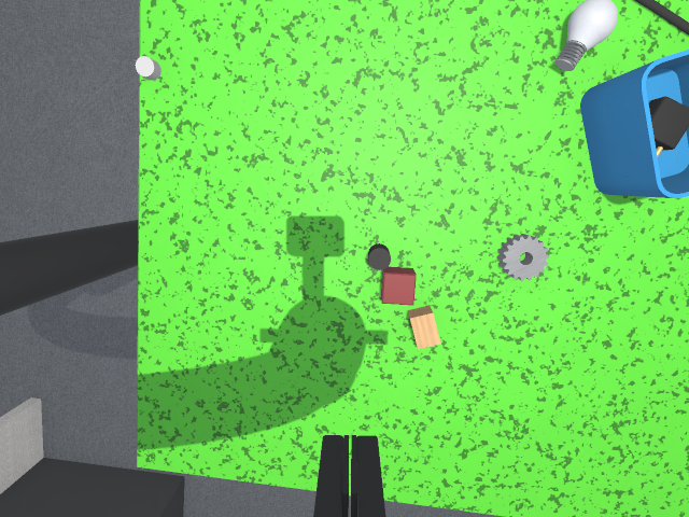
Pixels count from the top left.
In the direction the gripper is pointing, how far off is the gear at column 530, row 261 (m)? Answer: It's 0.265 metres.
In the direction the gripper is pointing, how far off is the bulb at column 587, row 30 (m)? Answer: It's 0.246 metres.
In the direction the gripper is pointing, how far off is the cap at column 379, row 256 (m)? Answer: It's 0.257 metres.
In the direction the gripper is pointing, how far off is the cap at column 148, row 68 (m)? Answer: It's 0.278 metres.
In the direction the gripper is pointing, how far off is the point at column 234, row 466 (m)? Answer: It's 0.294 metres.
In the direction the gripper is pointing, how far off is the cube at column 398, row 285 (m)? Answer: It's 0.255 metres.
